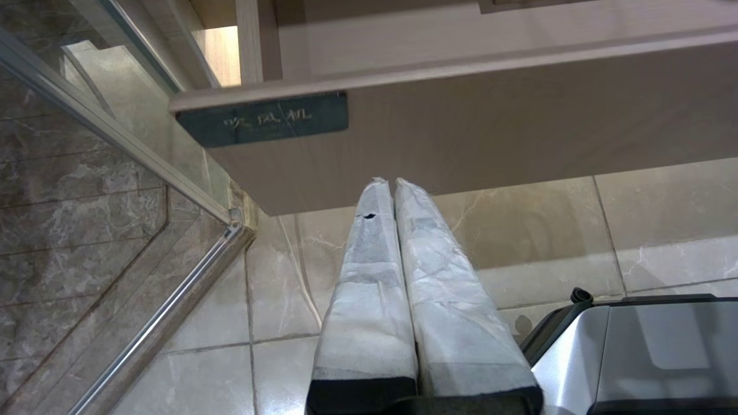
- how far apart point x=23, y=14 and point x=301, y=259
(Unit: mm) Leave out the unit.
= 409
- How far does point x=23, y=14 lie from the point of view of this shot? (Unit: mm) Leave out the unit.
= 243
- Is distance camera to point x=320, y=253 smaller than 440 mm? Yes or no?
= No
- Depth comparison between point x=301, y=259 and point x=539, y=338: which is farther?
= point x=301, y=259
